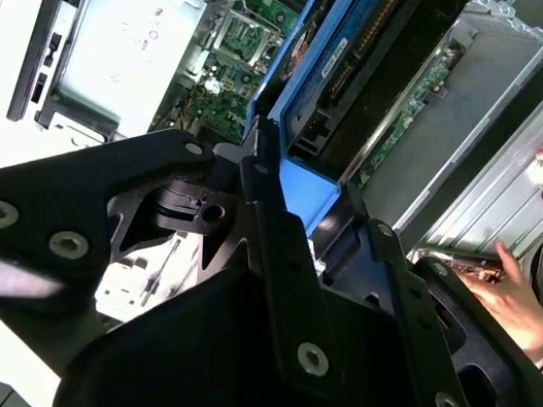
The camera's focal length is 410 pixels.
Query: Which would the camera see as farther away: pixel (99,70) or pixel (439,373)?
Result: pixel (99,70)
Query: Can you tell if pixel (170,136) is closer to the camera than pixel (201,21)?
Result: yes
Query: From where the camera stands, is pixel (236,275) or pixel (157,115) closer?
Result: pixel (236,275)
